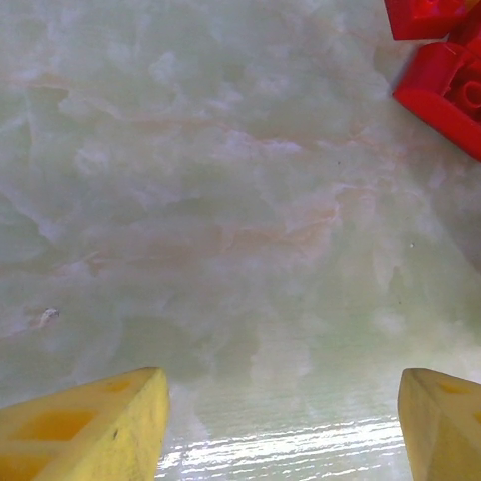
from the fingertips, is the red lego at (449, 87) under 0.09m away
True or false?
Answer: false
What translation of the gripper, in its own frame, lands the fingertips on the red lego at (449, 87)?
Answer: 0.077m right, 0.045m up and 0.129m forward
